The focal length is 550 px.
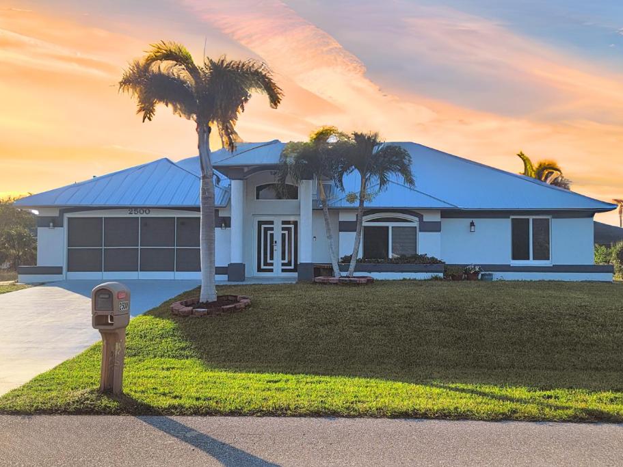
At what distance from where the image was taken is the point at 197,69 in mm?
12232

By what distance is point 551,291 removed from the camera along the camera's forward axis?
15.0 meters

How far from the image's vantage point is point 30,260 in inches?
1203

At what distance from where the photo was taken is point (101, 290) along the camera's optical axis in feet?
21.2

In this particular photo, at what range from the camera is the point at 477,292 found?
14.2 m

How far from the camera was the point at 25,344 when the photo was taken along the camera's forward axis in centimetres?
1043

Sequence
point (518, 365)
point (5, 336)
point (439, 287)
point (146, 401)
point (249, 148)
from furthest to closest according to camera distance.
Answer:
point (249, 148)
point (439, 287)
point (5, 336)
point (518, 365)
point (146, 401)

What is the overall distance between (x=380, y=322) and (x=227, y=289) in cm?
598

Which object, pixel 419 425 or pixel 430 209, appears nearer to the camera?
pixel 419 425

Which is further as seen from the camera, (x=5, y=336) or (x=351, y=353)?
(x=5, y=336)

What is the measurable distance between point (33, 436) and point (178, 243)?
15.7m

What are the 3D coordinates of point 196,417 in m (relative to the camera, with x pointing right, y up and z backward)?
(-1.26, -2.01, -6.03)

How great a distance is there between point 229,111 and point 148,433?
8.40 metres

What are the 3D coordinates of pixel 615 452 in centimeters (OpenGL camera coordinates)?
(280, -202, -511)

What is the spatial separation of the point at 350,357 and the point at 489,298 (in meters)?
5.27

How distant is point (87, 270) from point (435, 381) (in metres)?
16.7

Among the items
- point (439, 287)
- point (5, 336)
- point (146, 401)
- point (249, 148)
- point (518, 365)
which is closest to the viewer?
point (146, 401)

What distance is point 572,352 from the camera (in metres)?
9.67

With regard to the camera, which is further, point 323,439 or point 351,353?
point 351,353

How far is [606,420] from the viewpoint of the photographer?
238 inches

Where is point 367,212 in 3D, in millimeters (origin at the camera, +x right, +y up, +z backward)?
(2100, 795, -20742)

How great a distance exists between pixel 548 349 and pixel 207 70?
8992mm

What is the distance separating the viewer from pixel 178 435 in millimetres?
5479
